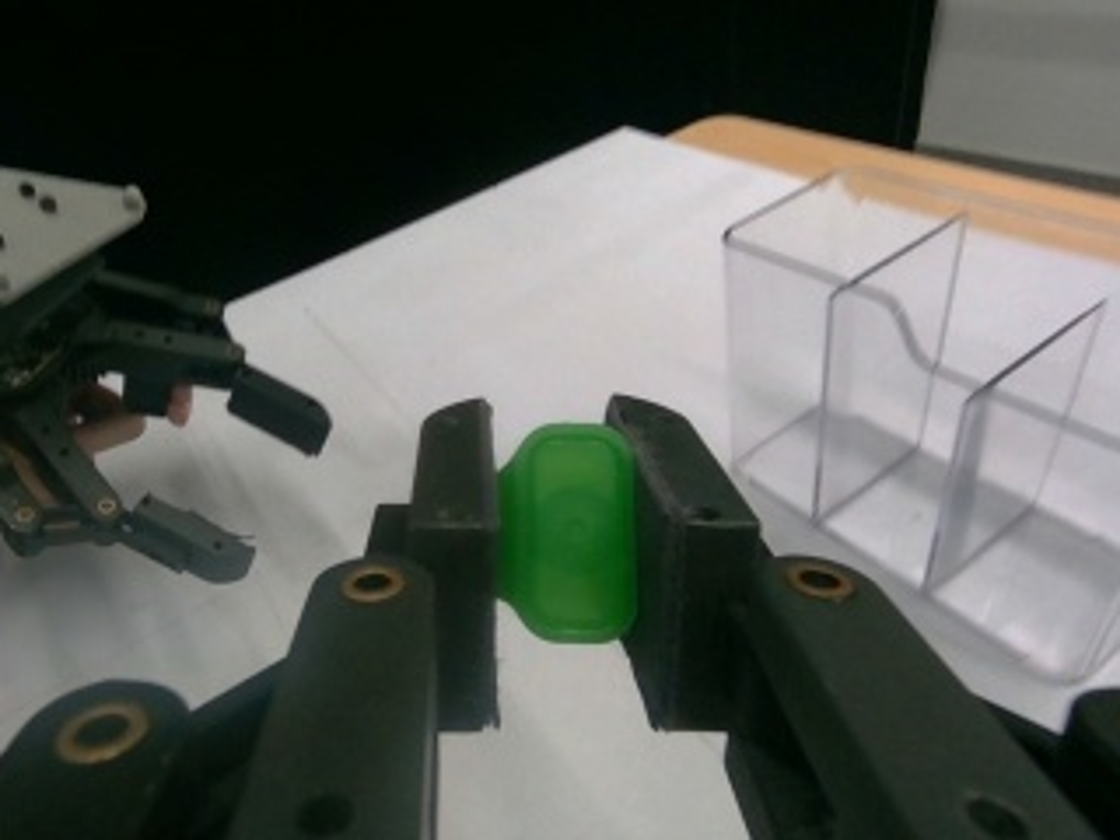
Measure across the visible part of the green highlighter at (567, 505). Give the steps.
Physical size ≈ 2.5 cm
Opposite edges: (567, 425), (567, 638)
Size in the image = 638 - 425 = 213 px
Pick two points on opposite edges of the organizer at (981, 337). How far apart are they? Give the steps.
Physical size ≈ 11.8 cm
Opposite edges: (924, 592), (1012, 206)
Size in the image = sqrt((1012 - 924)^2 + (592 - 206)^2) = 396 px
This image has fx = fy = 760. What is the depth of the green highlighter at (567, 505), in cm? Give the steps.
Distance from the camera = focal length * physical size / size in the image = 760 * 2.5 / 213 = 8.9 cm
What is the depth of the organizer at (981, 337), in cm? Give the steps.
Distance from the camera = focal length * physical size / size in the image = 760 * 11.8 / 396 = 22.6 cm
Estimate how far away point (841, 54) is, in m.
1.299
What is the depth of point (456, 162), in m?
1.052
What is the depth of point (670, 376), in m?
0.353
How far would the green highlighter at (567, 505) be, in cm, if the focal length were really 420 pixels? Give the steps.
Distance from the camera = focal length * physical size / size in the image = 420 * 2.5 / 213 = 4.9 cm
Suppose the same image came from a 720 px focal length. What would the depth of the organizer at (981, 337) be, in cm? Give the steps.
Distance from the camera = focal length * physical size / size in the image = 720 * 11.8 / 396 = 21.5 cm
